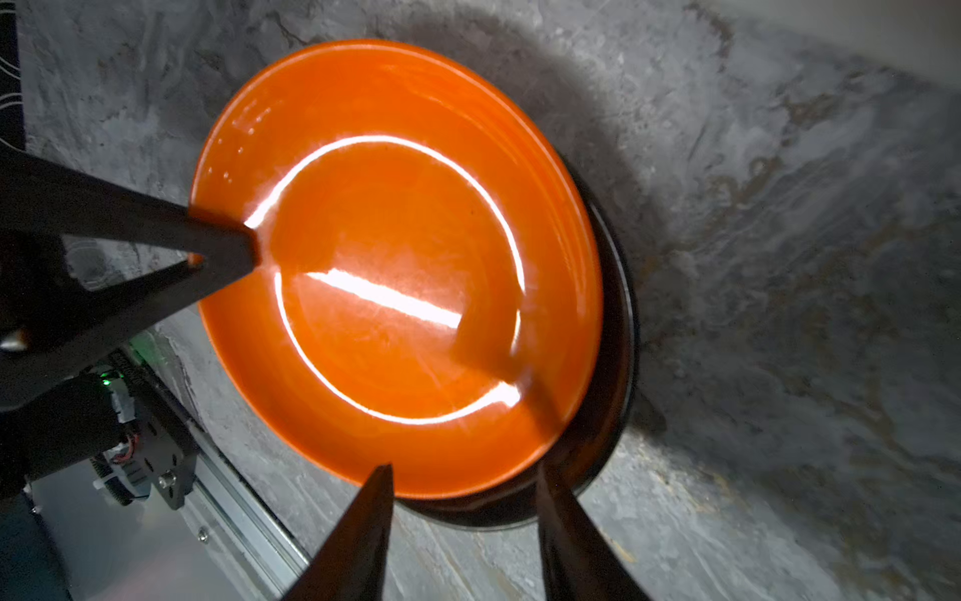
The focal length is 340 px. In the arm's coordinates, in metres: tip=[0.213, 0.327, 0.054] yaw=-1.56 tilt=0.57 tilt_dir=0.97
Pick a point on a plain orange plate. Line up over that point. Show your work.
Plain orange plate: at (405, 336)
Where the gripper would land: (495, 435)
Offset right in the picture ≈ -0.041 m
Offset up in the picture ≈ 0.027 m
Picture right, in the arm's axes = (cos(yaw), sin(yaw)) = (cos(-1.56), sin(-1.56)) = (0.011, -1.000)
Picture up, in the arm's axes = (-sin(yaw), cos(yaw)) = (1.000, 0.011)
Move = offset right × picture right + offset up × picture up = -0.041 × (0.011, -1.000) + 0.027 × (1.000, 0.011) = (0.027, 0.041) m
Target = tip + move = (0.213, 0.327) + (0.027, 0.041) = (0.240, 0.368) m
Length of the move = √(0.027² + 0.041²) = 0.049 m
Lined up already (within 0.02 m)? 0.049 ≥ 0.02, so no
